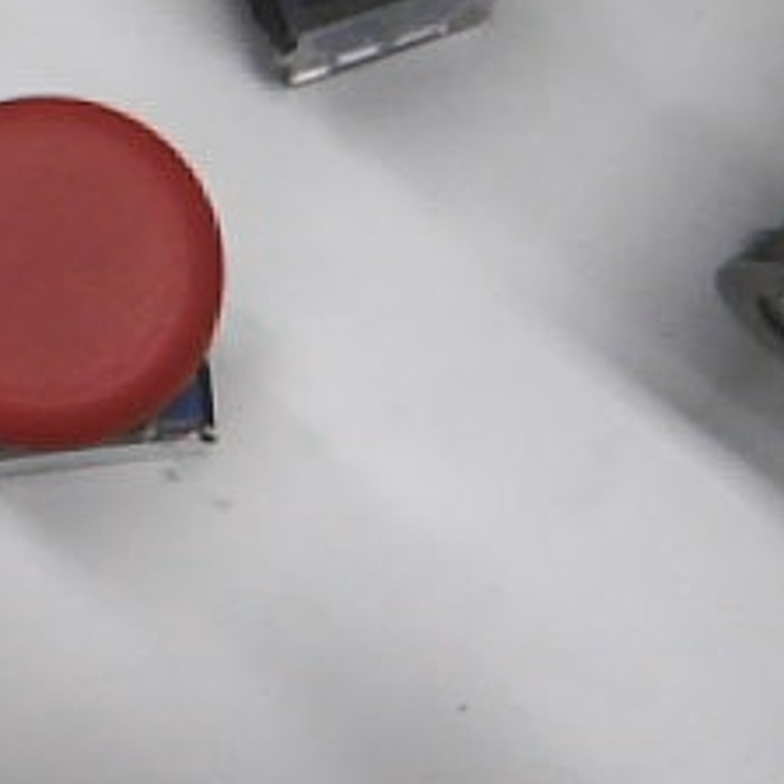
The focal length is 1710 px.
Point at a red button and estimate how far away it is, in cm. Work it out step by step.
Location: (47, 243)
Endpoints: (45, 99), (45, 446)
Span in pixels = 446 − 99 = 347 px
Physical span ≈ 3.7 cm
Depth = focal length × physical span ÷ span in pixels = 1710 × 3.7 ÷ 347 = 18.2 cm
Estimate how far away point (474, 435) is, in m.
0.253
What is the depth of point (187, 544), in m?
0.249
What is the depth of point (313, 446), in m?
0.252
